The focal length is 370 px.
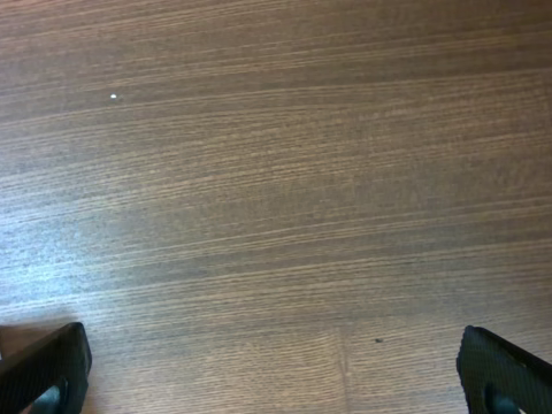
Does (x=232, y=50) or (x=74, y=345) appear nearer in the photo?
(x=74, y=345)

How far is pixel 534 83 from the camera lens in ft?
0.859

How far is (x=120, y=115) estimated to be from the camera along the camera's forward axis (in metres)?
0.269

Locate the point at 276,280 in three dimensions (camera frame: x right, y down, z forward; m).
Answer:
(0.000, 0.050, 0.257)

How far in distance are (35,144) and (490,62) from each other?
334mm

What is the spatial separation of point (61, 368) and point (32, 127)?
24.8 centimetres

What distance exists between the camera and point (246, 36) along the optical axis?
10.69 inches

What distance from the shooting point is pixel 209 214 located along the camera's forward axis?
262 millimetres

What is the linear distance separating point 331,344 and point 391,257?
0.236 ft

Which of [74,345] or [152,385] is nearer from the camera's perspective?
[74,345]

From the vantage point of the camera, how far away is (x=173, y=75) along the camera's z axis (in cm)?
27.1

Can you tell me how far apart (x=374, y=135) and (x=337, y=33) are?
0.079 m

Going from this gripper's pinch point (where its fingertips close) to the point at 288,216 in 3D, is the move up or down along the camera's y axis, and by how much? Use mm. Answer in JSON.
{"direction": "up", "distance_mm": 28}

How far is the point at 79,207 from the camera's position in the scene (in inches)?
10.43

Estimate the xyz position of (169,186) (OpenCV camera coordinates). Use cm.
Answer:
(-7.5, -1.4, 26.4)

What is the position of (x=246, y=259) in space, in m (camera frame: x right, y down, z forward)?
(-0.020, 0.036, 0.258)

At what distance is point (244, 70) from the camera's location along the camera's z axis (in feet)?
0.884

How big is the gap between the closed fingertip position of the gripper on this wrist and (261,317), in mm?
165

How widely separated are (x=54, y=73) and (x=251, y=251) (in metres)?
0.196

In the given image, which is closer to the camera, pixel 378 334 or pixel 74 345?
pixel 74 345

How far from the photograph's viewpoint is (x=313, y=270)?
0.841 feet

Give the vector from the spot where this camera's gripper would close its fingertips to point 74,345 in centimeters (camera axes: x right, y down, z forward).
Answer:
(-4.8, -0.2, -0.7)

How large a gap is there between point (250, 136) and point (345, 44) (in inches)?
3.80

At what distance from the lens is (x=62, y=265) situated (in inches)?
10.31

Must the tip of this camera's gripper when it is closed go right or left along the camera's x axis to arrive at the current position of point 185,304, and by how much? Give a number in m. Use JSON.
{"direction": "left", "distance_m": 0.062}
